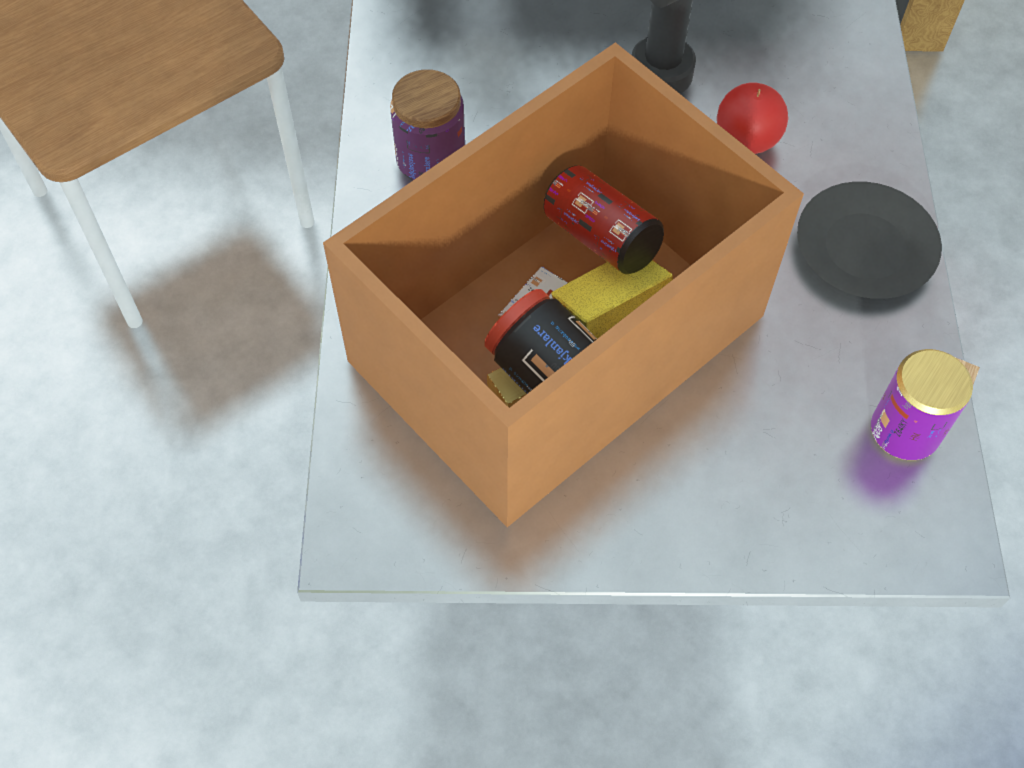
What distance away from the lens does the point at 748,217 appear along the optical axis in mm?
1302

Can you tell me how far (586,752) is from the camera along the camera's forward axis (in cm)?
200.5

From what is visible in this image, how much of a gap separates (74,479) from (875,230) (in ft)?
4.721

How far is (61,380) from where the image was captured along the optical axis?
2324 mm

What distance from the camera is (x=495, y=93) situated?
1577mm

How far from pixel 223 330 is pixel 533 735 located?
3.074 ft

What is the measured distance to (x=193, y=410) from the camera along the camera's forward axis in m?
2.295

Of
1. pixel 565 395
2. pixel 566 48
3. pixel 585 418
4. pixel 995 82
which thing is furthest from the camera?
pixel 995 82

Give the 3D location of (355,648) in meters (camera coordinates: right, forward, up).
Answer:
(-0.254, 2.084, -0.430)

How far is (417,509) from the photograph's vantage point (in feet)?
4.281

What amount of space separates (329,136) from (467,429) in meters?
1.543

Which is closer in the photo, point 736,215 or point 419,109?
point 736,215

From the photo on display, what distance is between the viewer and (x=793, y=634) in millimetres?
2100

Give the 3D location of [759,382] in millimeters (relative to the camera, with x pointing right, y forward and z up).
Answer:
(266, 1380, 2)

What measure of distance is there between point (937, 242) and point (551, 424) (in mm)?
558

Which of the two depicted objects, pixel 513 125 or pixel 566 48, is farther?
pixel 566 48

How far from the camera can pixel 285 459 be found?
224.9cm
